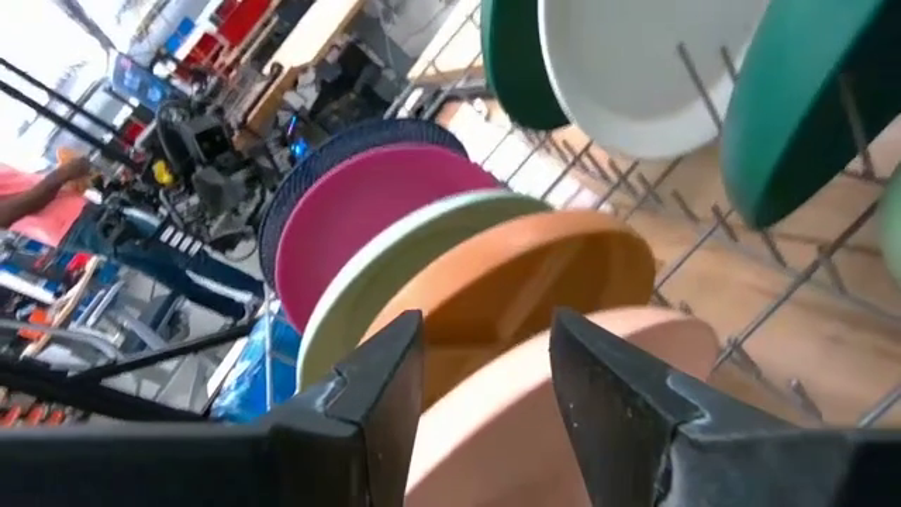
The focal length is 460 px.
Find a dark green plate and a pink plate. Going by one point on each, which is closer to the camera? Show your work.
Dark green plate: pixel (824, 40), depth ≈ 14.3 cm
Pink plate: pixel (399, 176), depth ≈ 33.0 cm
Depths: 14.3 < 33.0
Closer: dark green plate
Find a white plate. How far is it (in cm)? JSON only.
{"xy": [629, 99], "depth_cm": 31.1}
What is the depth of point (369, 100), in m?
2.706
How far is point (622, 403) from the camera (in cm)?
7.0
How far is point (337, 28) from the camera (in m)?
1.947
